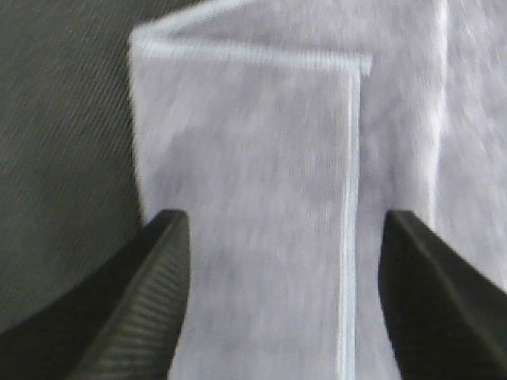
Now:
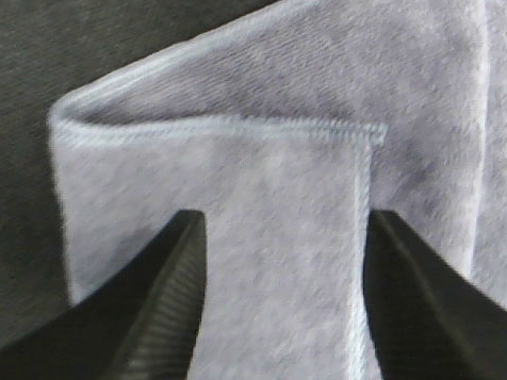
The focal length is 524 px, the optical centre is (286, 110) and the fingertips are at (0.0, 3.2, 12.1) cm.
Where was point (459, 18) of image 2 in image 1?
out of view
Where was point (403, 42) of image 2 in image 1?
out of view
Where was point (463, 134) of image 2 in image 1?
[429, 67]
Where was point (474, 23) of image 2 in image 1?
out of view
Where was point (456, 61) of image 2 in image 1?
[423, 12]
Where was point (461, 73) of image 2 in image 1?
[427, 22]
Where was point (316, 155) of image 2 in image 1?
[320, 80]
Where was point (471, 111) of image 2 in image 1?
[435, 49]
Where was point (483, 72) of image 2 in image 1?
[443, 20]
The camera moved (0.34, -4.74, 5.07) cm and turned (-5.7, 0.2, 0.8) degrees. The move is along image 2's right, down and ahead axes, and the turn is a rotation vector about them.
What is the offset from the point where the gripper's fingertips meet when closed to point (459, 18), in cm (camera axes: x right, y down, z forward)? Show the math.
Same point in image 1: out of view, so can't triangulate
Depth by eye: about 16.2 cm
Right of the camera = (x - centre x) * depth / focal length = (459 - 286) * 16.2 / 524 = 5.3 cm
Down from the camera = (y - centre y) * depth / focal length = (18 - 110) * 16.2 / 524 = -2.8 cm
From the fingertips = (right, down, depth) - fingertips = (5.3, -2.8, 16.2) - (0.0, 3.2, 12.1) = (5.3, -6.0, 4.1) cm
Between the fingers? no
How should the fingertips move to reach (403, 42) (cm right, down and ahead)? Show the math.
Same point in image 1: out of view, so can't triangulate
Depth by eye: about 16.6 cm
Right of the camera = (x - centre x) * depth / focal length = (403 - 286) * 16.6 / 524 = 3.7 cm
Down from the camera = (y - centre y) * depth / focal length = (42 - 110) * 16.6 / 524 = -2.2 cm
From the fingertips = (right, down, depth) - fingertips = (3.7, -2.2, 16.6) - (0.0, 3.2, 12.1) = (3.7, -5.4, 4.5) cm
Between the fingers? no
